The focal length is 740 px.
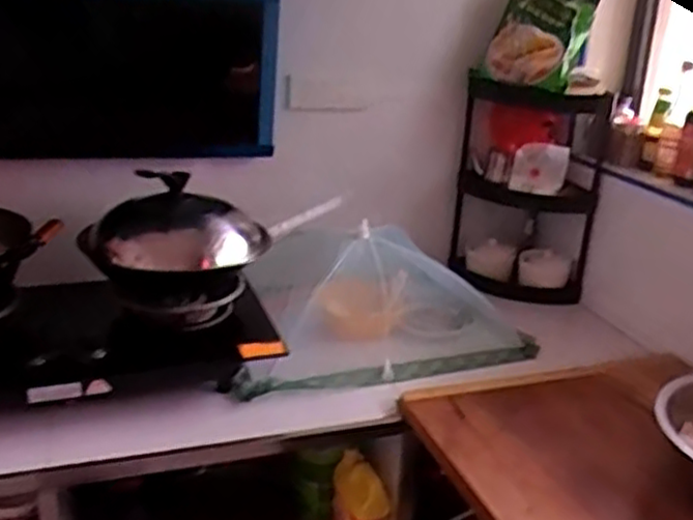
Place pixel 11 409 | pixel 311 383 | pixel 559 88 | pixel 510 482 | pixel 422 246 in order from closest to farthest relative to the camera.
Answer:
pixel 510 482
pixel 11 409
pixel 311 383
pixel 559 88
pixel 422 246

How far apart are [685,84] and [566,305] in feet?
1.79

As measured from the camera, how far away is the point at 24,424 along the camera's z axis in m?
1.22

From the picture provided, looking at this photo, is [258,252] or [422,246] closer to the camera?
[258,252]

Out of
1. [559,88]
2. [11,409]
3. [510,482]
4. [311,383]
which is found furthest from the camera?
[559,88]

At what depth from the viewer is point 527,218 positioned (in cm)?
183.1

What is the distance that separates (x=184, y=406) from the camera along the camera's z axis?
132.2 cm

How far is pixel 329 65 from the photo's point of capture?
1619 millimetres

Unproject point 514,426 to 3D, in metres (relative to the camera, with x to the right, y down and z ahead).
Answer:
(0.283, 0.281, 1.254)

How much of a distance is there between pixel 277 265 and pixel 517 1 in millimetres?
772

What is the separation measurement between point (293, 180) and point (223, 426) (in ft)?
2.08

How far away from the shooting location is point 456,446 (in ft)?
3.79

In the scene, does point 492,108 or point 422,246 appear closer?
point 492,108

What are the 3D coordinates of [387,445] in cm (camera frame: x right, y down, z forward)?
(7.2, 32.2, 128.6)

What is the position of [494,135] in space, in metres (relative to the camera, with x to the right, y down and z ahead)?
(0.345, -0.290, 1.727)

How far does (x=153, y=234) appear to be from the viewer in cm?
129.4

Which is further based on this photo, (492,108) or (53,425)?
(492,108)

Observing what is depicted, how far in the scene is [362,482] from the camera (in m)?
1.36

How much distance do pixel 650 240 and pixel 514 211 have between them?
1.047ft

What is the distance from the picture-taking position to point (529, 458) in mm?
1166

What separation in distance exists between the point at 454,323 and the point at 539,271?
29.2 centimetres

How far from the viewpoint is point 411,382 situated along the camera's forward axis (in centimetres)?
140.9

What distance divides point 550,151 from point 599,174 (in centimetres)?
13.0
